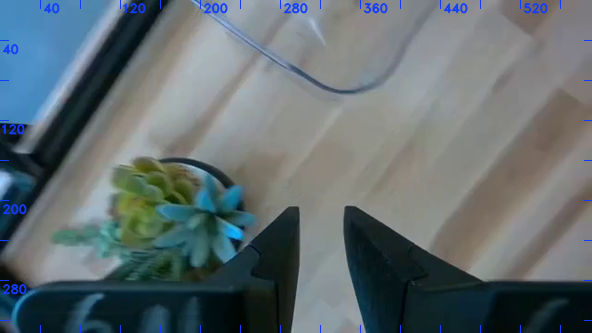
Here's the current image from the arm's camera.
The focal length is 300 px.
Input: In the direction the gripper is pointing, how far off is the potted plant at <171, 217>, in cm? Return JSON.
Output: {"value_cm": 6.7}
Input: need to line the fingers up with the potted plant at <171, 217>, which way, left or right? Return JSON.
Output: {"value": "left"}
